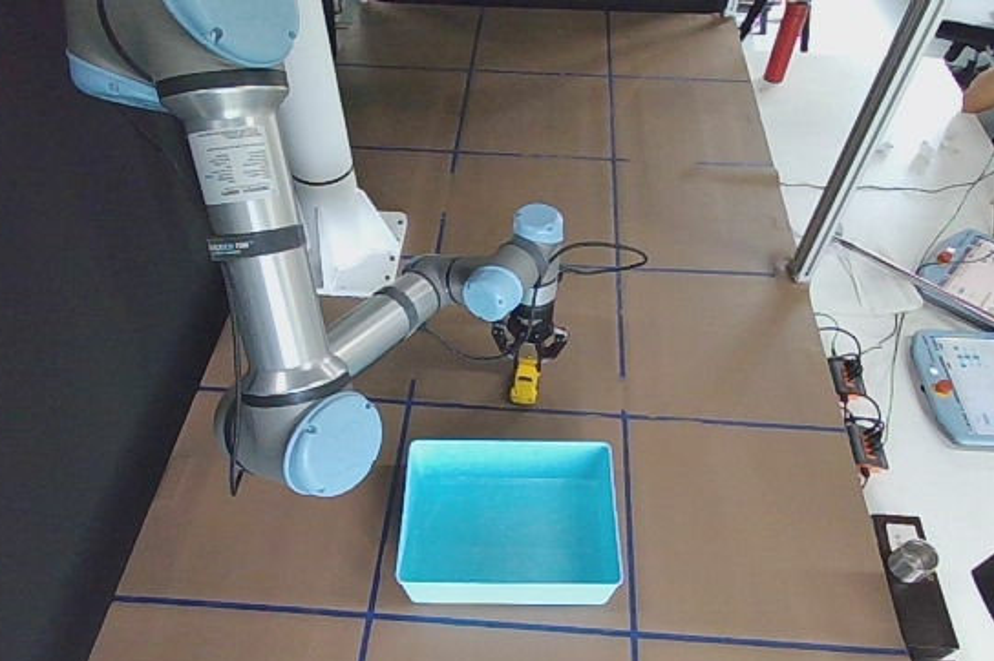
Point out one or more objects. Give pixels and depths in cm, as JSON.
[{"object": "grey aluminium frame post", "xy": [912, 30], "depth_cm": 102.8}, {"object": "silver metal cylinder", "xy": [916, 559], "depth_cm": 109.1}, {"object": "red fire extinguisher", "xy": [792, 28], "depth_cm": 195.4}]
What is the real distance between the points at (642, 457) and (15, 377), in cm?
95.0
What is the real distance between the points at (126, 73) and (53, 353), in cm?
50.6
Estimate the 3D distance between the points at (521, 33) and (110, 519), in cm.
179.7
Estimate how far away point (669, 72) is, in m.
1.95
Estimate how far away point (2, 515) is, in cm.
90.4
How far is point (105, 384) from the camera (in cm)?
112.9
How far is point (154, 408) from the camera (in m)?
1.31
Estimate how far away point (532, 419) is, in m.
1.23
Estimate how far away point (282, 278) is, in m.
0.66
